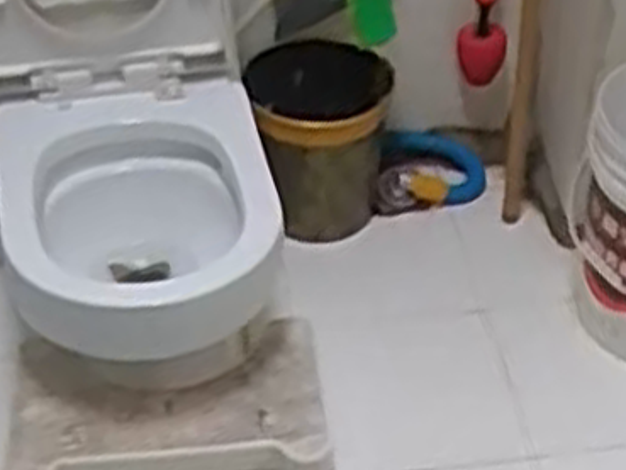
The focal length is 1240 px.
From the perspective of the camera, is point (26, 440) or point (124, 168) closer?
point (26, 440)

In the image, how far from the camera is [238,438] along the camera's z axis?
5.181 ft

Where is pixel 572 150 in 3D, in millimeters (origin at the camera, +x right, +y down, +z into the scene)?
(444, -145, 2110)

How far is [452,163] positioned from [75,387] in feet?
3.054

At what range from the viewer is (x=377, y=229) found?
2.173 metres

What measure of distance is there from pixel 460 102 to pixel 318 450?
0.998m

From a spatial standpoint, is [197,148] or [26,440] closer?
[26,440]

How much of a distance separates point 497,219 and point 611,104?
378 mm

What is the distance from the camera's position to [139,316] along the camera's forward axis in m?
1.497

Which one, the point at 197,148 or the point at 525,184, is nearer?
the point at 197,148

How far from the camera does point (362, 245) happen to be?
2.144 meters

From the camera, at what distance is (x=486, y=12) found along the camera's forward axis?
2.253m

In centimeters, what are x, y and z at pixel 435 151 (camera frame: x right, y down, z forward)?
(22.7, -15.4, 230.0)

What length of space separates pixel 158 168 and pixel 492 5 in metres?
0.787

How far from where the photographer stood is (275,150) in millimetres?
2139

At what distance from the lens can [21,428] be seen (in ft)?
5.208

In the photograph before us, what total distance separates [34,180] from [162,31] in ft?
0.898

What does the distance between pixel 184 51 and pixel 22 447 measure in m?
0.620

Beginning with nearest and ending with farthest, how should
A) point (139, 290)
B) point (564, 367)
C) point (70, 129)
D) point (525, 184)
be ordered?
point (139, 290)
point (70, 129)
point (564, 367)
point (525, 184)

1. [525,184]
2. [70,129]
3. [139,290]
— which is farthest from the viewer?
[525,184]

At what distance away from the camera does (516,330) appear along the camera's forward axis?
2007 millimetres

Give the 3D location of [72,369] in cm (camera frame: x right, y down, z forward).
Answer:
(-30.8, 17.2, 158.8)

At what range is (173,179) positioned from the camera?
1.772m
